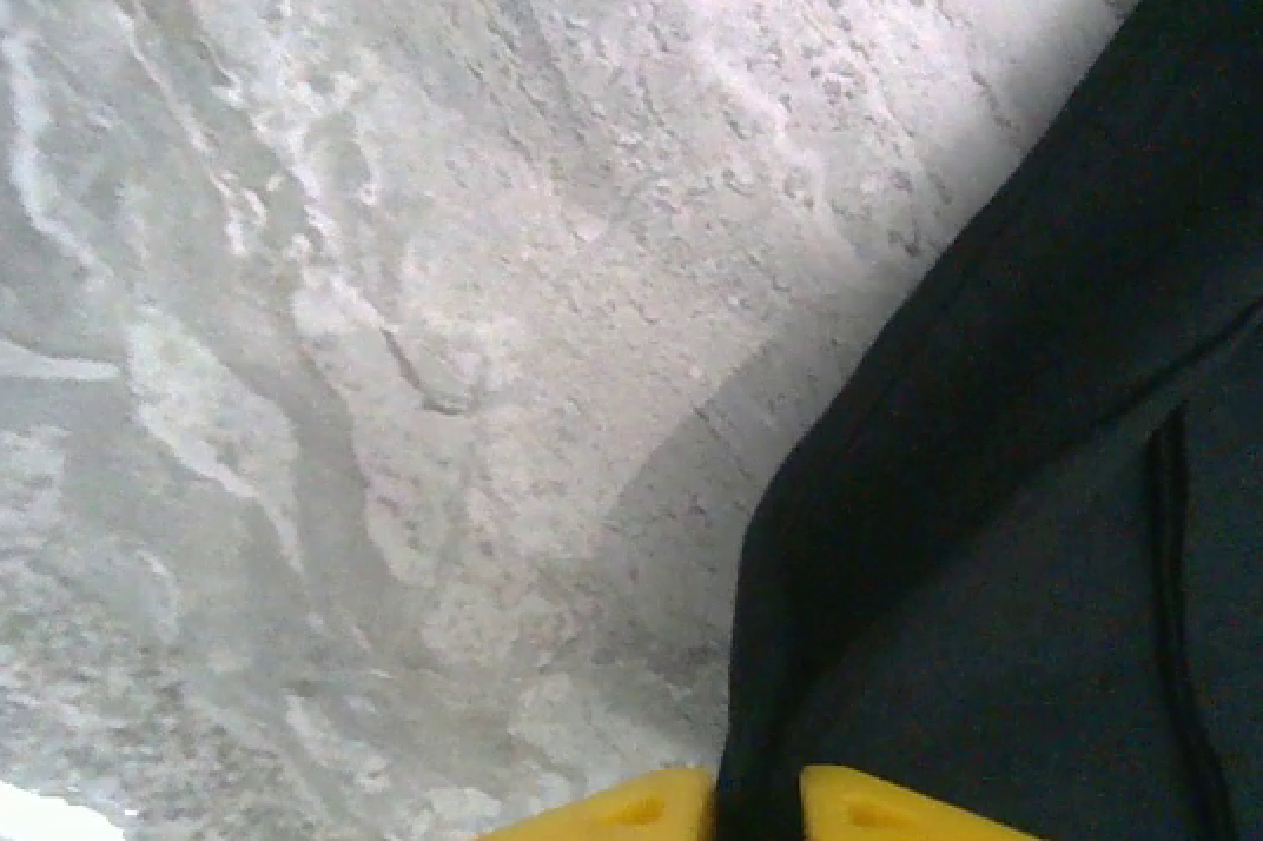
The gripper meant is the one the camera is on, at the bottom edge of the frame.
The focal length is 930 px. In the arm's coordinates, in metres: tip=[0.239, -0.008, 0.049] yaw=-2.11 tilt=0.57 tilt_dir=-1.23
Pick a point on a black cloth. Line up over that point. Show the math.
Black cloth: at (1217, 290)
Going straight down, the gripper lands at: (649, 717)
Gap right in the picture ~ 0.076 m
Gap up in the picture ~ 0.060 m
Picture right, in the arm's axes = (cos(yaw), sin(yaw)) = (cos(-2.11), sin(-2.11)) = (-0.513, -0.858)
Picture up, in the arm's axes = (-sin(yaw), cos(yaw)) = (0.858, -0.513)
Move = gap right * picture right + gap up * picture up = 0.076 * (-0.513, -0.858) + 0.060 * (0.858, -0.513) = (0.012, -0.096) m
Goal = tip + move = (0.239, -0.008) + (0.012, -0.096) = (0.251, -0.104) m
Distance to move = sqrt(0.012**2 + (-0.096)**2) = 0.097 m
Lined up already (within 0.02 m)? 0.097 >= 0.02, so no
